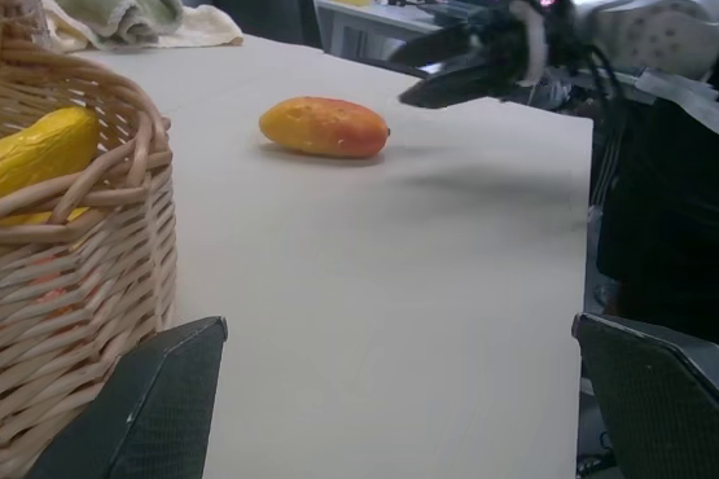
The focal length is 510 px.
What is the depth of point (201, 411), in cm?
8.6
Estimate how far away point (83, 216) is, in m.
0.14
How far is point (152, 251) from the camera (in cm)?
17.4
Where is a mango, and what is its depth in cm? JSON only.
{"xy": [324, 126], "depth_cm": 41.2}
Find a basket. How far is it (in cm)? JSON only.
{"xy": [39, 306], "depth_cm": 13.8}
